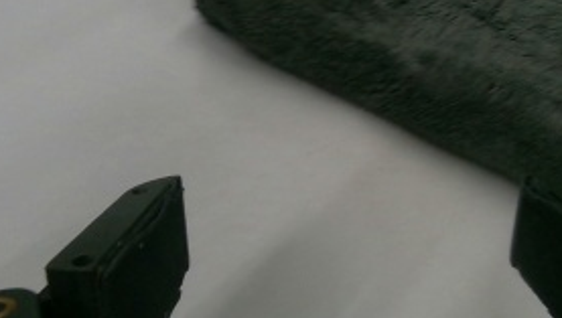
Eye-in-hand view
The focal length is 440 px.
> Of the surface at column 272, row 231 and the surface at column 199, row 122, which lies nearer to the camera? Answer in a sentence.
That's the surface at column 272, row 231.
> What depth would a depth sensor at the camera report for the surface at column 293, row 276? Tell me briefly.
Approximately 139 mm.
> Please report the distance between the lens and the surface at column 9, row 274. Tell me briefly.
Looks like 136 mm.
> Say the depth of the surface at column 319, row 215. Tell me briefly.
Maybe 150 mm.
> how far away is the surface at column 295, row 240 from the camera in this shot
Tell me briefly.
Looks like 145 mm.
